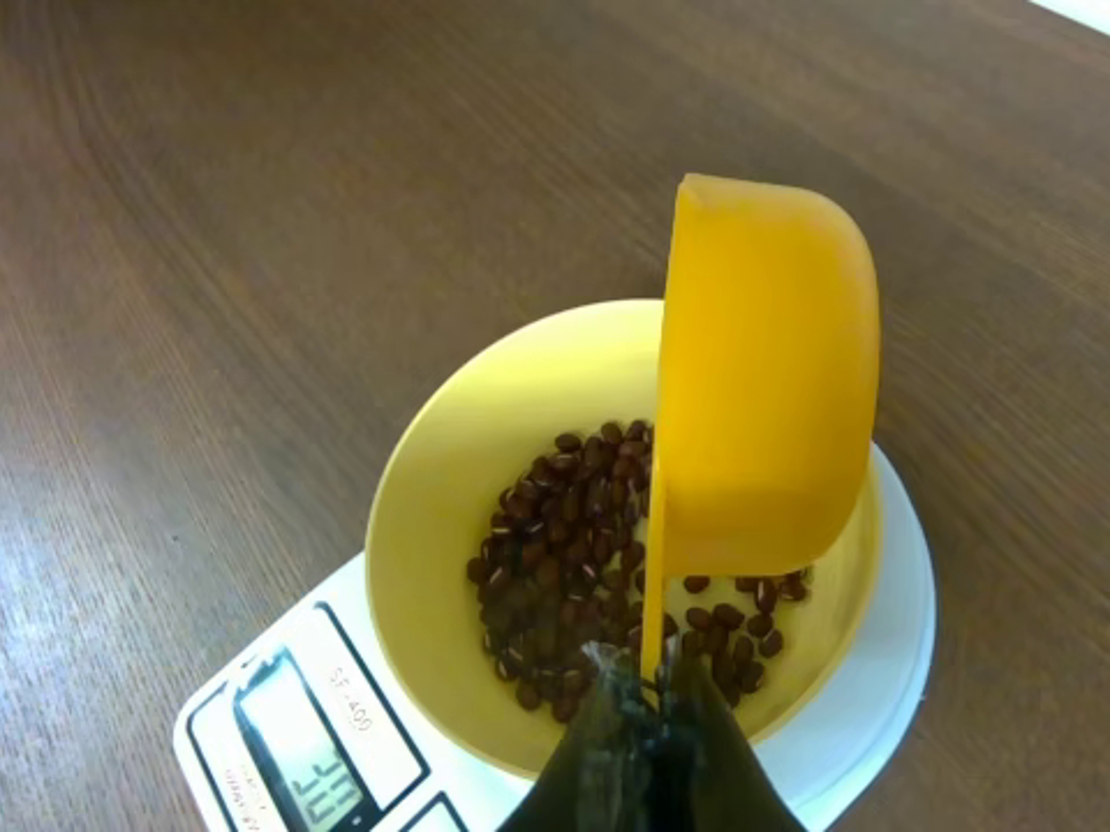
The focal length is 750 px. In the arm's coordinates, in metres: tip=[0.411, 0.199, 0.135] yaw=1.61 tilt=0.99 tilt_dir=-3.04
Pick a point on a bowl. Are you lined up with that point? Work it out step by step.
Bowl: at (428, 495)
Spot straight below the gripper: (715, 796)
Gap right in the image ≈ -0.070 m
Gap up in the image ≈ 0.065 m
Image right, in the arm's axes = (cos(yaw), sin(yaw)) = (cos(1.61), sin(1.61)) = (-0.039, 0.999)
Image up, in the arm's axes = (-sin(yaw), cos(yaw)) = (-0.999, -0.039)
Move = gap right · image right + gap up · image up = -0.070 · (-0.039, 0.999) + 0.065 · (-0.999, -0.039) = (-0.062, -0.072) m
Target = tip + move = (0.411, 0.199) + (-0.062, -0.072) = (0.349, 0.127) m
Distance to move = √((-0.062)² + (-0.072)²) = 0.095 m
Lined up (within 0.02 m)? 0.095 ≥ 0.02, so no
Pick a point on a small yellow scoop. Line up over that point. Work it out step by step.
Small yellow scoop: at (768, 373)
Spot straight below the gripper: (715, 796)
Gap right in the image ≈ 0.016 m
Gap up in the image ≈ 0.044 m
Image right, in the arm's axes = (cos(yaw), sin(yaw)) = (cos(1.61), sin(1.61)) = (-0.039, 0.999)
Image up, in the arm's axes = (-sin(yaw), cos(yaw)) = (-0.999, -0.039)
Move = gap right · image right + gap up · image up = 0.016 · (-0.039, 0.999) + 0.044 · (-0.999, -0.039) = (-0.045, 0.014) m
Target = tip + move = (0.411, 0.199) + (-0.045, 0.014) = (0.366, 0.213) m
Distance to move = √((-0.045)² + 0.014²) = 0.047 m
Lined up already (within 0.02 m)? 0.047 ≥ 0.02, so no
